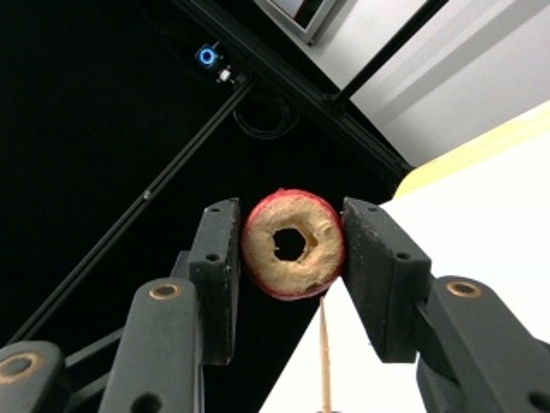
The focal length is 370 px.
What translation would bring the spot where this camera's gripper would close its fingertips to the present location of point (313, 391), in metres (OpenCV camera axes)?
(0.036, 0.188, 0.281)

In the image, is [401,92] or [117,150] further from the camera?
[401,92]

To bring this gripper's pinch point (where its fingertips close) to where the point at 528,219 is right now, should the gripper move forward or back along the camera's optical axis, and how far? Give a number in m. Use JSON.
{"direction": "forward", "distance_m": 0.197}

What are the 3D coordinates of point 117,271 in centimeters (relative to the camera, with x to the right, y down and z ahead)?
(-49.7, 20.4, 115.6)

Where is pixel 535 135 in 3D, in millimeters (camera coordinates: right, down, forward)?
(261, -72, 384)

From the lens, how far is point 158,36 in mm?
1370

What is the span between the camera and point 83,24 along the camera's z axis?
1257 millimetres

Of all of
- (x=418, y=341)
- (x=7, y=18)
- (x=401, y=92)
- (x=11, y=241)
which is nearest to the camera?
(x=418, y=341)

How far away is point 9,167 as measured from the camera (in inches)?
43.15

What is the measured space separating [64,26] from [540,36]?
5.179 feet

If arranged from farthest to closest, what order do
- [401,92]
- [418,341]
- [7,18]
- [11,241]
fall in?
[401,92] → [7,18] → [11,241] → [418,341]

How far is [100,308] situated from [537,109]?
45.48 inches

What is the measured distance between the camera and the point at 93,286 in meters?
1.119

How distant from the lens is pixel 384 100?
5.553ft

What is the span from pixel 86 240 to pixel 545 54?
5.272 feet

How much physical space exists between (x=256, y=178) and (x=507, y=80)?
3.187 ft

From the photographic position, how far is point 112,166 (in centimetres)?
121.6

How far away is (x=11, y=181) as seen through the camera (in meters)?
1.093

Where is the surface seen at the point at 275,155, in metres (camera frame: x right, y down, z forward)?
(0.002, -0.200, 1.478)

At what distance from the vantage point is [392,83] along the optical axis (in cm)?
162.0

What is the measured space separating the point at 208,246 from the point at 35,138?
4.298 feet

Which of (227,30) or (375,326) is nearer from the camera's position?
(375,326)

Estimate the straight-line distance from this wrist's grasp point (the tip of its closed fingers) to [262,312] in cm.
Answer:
126.9

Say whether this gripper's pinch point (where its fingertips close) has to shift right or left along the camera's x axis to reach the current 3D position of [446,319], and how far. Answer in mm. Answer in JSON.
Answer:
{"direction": "right", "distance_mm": 24}

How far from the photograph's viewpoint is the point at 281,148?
149.1cm

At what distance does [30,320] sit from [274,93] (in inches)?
44.47

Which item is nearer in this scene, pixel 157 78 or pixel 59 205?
pixel 59 205
